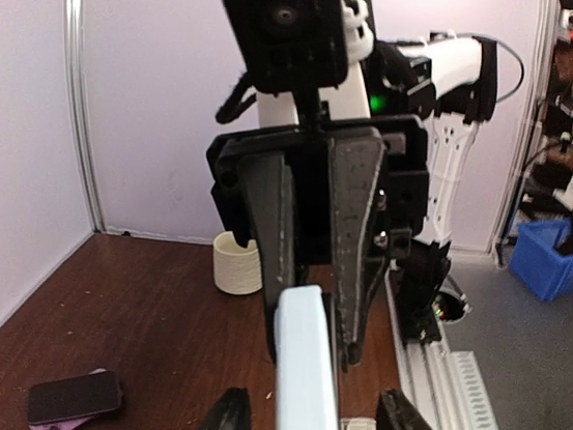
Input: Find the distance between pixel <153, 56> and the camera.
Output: 66.8 cm
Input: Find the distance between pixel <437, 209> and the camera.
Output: 47.2 cm
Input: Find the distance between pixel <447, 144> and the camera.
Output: 45.0 cm
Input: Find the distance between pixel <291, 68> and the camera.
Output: 11.1 cm
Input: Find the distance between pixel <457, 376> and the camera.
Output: 43.6 cm
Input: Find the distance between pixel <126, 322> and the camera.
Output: 53.6 cm
